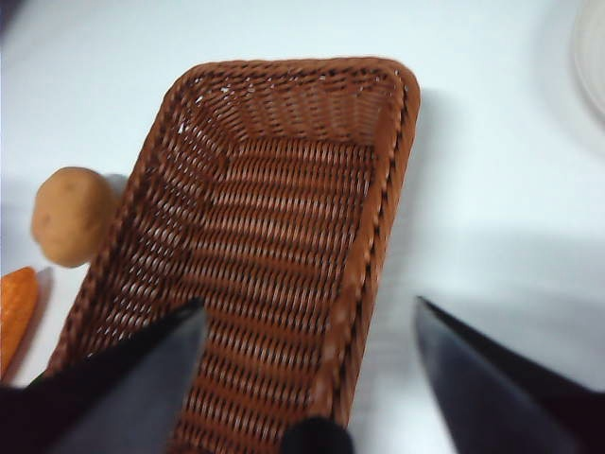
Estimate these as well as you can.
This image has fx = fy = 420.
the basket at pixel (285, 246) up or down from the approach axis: Down
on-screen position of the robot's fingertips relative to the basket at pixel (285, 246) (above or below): Below
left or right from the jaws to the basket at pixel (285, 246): Left
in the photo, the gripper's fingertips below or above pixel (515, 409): Above
